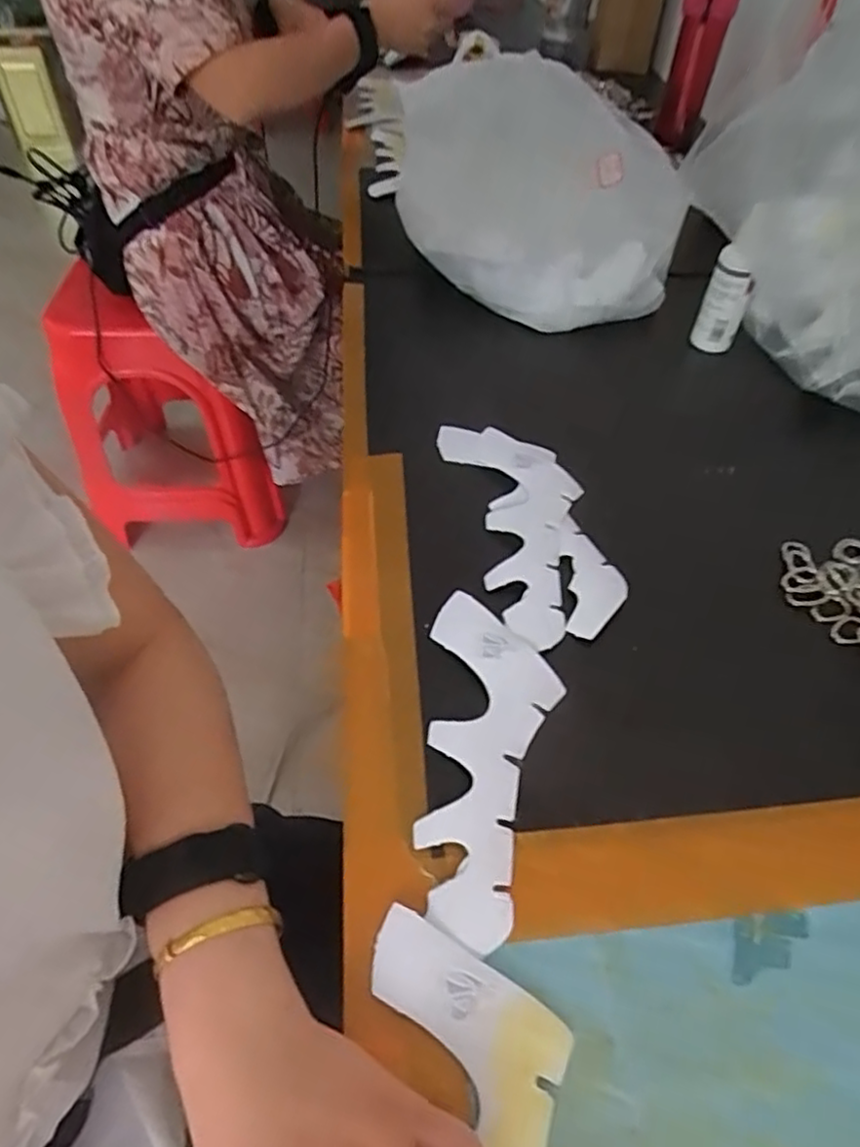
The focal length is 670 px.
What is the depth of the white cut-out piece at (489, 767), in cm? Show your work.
Opposite edges: (501, 620), (470, 951)
True size ≈ 18.8 cm
Size in the image = sqrt((501 - 470)^2 + (951 - 620)^2) = 332 px
Depth = focal length * true size / size in the image = 670 * 18.8 / 332 = 37.9 cm
